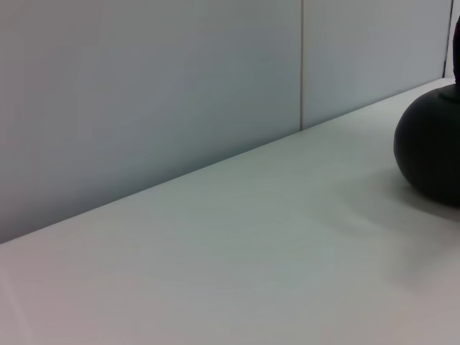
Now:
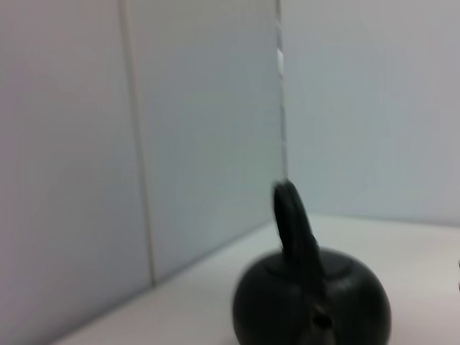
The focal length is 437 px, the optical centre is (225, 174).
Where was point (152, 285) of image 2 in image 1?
[300, 130]
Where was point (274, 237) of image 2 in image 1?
hidden
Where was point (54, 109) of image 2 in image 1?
out of view
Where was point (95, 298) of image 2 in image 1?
[254, 132]
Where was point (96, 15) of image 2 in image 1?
out of view
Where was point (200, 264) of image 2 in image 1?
[347, 115]
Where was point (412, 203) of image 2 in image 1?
out of view
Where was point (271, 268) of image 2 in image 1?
[447, 96]
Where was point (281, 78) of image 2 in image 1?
out of view
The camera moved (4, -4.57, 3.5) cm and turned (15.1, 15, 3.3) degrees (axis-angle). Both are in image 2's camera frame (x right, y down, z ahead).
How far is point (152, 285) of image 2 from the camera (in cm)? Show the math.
Same point in image 1: (300, 130)
Lens distortion: small
With the camera's turn undone = (300, 130) rotated by (-15.1, -15, -3.3) degrees = (185, 245)
Disparity in y = 245 - 285 = -40 px
Pixels from centre = 245 - 174 = 71 px
Depth = (focal length * move down - pixels from centre * move ahead) / disparity = (437 * (-4.57) - 71 * 3.5) / (-40) = (-1997.09 - 248.5) / (-40) = -2245.59 / (-40) = 56.1 cm
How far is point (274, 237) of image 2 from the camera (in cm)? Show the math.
Same point in image 1: hidden, so can't triangulate
Depth ≈ 71.4 cm
